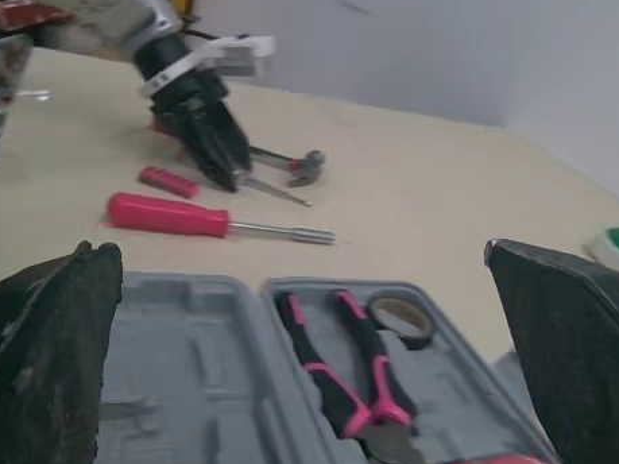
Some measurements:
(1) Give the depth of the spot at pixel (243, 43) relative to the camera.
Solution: 42.3cm
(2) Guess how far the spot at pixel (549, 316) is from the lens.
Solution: 8.3cm
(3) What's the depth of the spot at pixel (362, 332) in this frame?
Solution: 30.5cm
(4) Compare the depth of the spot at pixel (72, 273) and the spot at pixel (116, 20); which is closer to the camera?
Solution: The spot at pixel (72, 273)
